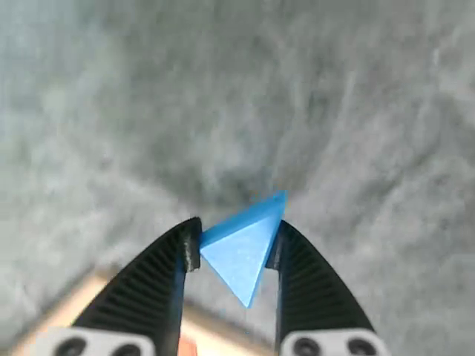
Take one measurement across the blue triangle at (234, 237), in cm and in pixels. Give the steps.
True size: about 2.2 cm
Edge pixels: (209, 229), (270, 250)
Size in pixels = sqrt((270 - 209)^2 + (250 - 229)^2) = 65 px
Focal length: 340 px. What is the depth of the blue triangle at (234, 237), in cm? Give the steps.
Distance from the camera = focal length * true size / size in pixels = 340 * 2.2 / 65 = 11.5 cm
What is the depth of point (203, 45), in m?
0.100
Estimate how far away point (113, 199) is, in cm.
13.1
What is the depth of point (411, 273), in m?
0.161
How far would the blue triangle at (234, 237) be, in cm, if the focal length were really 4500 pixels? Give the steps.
Distance from the camera = focal length * true size / size in pixels = 4500 * 2.2 / 65 = 152.3 cm
